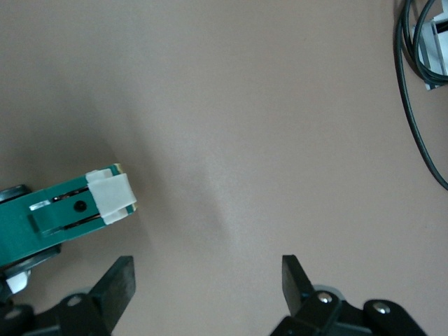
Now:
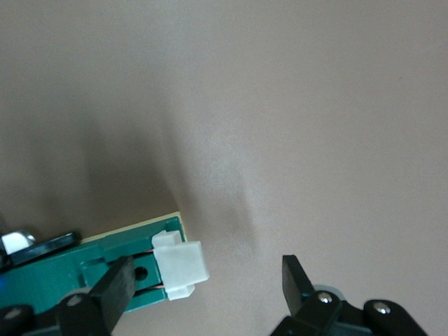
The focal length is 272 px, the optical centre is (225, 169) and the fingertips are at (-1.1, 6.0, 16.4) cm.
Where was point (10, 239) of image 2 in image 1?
out of view
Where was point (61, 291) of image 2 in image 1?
[15, 230]
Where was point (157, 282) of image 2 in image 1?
[96, 212]
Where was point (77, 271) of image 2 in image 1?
[26, 213]
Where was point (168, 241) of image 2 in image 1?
[99, 175]
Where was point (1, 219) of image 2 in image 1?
out of view
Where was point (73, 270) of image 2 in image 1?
[23, 212]
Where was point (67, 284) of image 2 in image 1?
[19, 224]
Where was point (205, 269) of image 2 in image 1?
[132, 194]
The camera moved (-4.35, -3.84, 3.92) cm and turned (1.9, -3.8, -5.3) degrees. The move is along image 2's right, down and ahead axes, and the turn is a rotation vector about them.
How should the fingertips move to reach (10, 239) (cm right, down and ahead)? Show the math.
In image 1: out of view, so can't triangulate
Depth ≈ 16.6 cm
Right of the camera ≈ -13.3 cm
Down from the camera ≈ 4.3 cm
From the fingertips = (right, down, depth) - fingertips = (-13.3, 4.3, 16.6) - (-1.1, 6.0, 16.4) = (-12.2, -1.7, 0.2) cm
Is that point where the fingertips would close? no
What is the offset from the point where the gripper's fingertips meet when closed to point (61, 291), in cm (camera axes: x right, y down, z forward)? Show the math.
In image 1: (15, 230)
Lens distortion: small
With the camera's turn undone = (15, 230) rotated by (-1.9, 3.8, 5.3) degrees = (36, 218)
Parallax in y = 218 - 291 = -73 px
Pixels from centre = 218 - 169 = 49 px
Depth = (focal length · move down - pixels from centre · move ahead) / parallax = (272 · (-3.84) - 49 · 3.92) / (-73) = (-1044.48 - 192.08) / (-73) = -1236.56 / (-73) = 16.9 cm
Right of the camera ≈ -10.4 cm
Down from the camera ≈ 7.7 cm
From the fingertips = (right, down, depth) - fingertips = (-10.4, 7.7, 16.9) - (-1.1, 6.0, 16.4) = (-9.3, 1.7, 0.5) cm
Is that point where the fingertips would close? no
